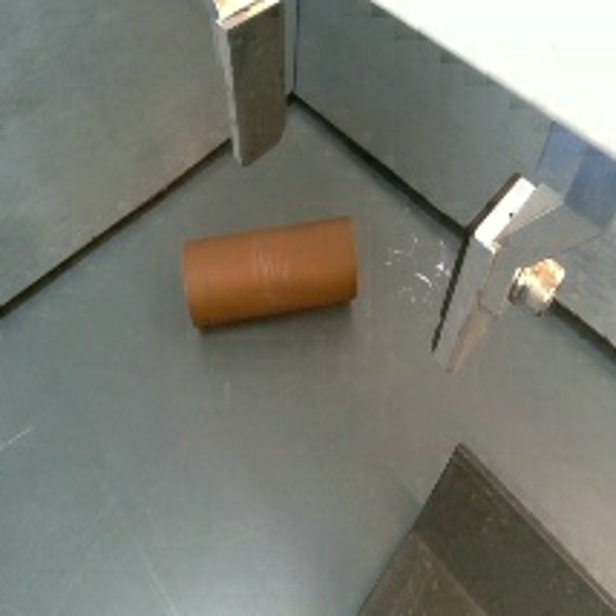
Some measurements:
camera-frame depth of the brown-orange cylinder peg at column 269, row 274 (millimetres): 262
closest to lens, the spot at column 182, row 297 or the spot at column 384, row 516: spot at column 384, row 516
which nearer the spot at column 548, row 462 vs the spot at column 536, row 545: spot at column 536, row 545
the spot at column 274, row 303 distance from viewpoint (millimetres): 270
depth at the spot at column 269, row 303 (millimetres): 269
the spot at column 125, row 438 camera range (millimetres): 252
